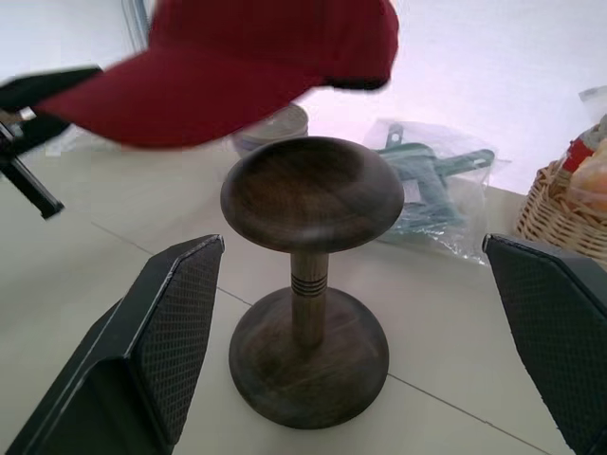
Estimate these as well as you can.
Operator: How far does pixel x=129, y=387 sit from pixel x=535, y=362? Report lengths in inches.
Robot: Around 3.1in.
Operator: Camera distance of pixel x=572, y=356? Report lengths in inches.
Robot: Around 2.7in.
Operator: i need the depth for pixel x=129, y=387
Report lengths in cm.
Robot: Around 5.8cm.
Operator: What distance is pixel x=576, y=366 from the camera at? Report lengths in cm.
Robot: Around 6.7cm.
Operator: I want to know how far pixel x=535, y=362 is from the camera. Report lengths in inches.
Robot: Around 3.1in.
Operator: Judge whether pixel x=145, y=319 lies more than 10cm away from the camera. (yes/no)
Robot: No.
